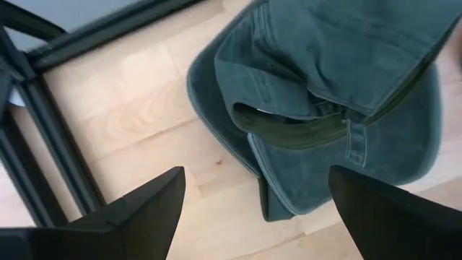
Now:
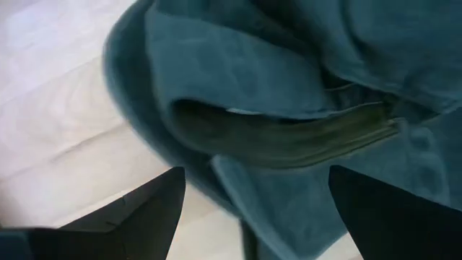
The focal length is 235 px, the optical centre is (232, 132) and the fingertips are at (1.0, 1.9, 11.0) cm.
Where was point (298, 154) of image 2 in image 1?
[296, 141]
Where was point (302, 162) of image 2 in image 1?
[298, 146]
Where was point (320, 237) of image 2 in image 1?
[309, 199]
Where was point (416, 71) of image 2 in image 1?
[354, 93]
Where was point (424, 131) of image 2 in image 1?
[360, 125]
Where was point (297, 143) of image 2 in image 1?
[295, 135]
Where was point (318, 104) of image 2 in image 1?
[306, 111]
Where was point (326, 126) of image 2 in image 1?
[312, 127]
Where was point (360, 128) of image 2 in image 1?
[332, 128]
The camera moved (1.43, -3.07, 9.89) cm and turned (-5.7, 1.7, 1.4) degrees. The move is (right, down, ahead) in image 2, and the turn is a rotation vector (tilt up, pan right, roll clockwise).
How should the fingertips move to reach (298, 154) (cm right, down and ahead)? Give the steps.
Same point in image 1: (296, 141)
Lens distortion: small
Without the rotation = (296, 141) rotated by (5.7, -1.7, -1.4) degrees = (289, 116)
Disparity in y = 116 − 154 = -38 px
Pixels from centre = 116 − 132 = -16 px
Depth = (focal length × move down − pixels from centre × move ahead) / disparity = (235 × (-3.07) − (-16) × 9.89) / (-38) = (-721.45 − (-158.24)) / (-38) = -563.21 / (-38) = 14.8 cm
Right of the camera = (x − centre x) × depth / focal length = (298 − 232) × 14.8 / 235 = 4.2 cm
Down from the camera = (y − centre y) × depth / focal length = (154 − 132) × 14.8 / 235 = 1.4 cm
Offset = (right, down, depth) − fingertips = (4.2, 1.4, 14.8) − (1.0, 1.9, 11.0) = (3.2, -0.5, 3.8) cm
Between the fingers? no
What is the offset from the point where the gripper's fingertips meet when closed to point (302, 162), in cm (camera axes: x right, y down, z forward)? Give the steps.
Same point in image 1: (298, 146)
Lens distortion: small
Without the rotation = (298, 146) rotated by (5.7, -1.7, -1.4) degrees = (291, 121)
Disparity in y = 121 − 162 = -41 px
Pixels from centre = 121 − 132 = -11 px
Depth = (focal length × move down − pixels from centre × move ahead) / disparity = (235 × (-3.07) − (-11) × 9.89) / (-41) = (-721.45 − (-108.79)) / (-41) = -612.66 / (-41) = 14.9 cm
Right of the camera = (x − centre x) × depth / focal length = (302 − 232) × 14.9 / 235 = 4.4 cm
Down from the camera = (y − centre y) × depth / focal length = (162 − 132) × 14.9 / 235 = 1.9 cm
Offset = (right, down, depth) − fingertips = (4.4, 1.9, 14.9) − (1.0, 1.9, 11.0) = (3.4, 0.0, 3.9) cm
Between the fingers? no
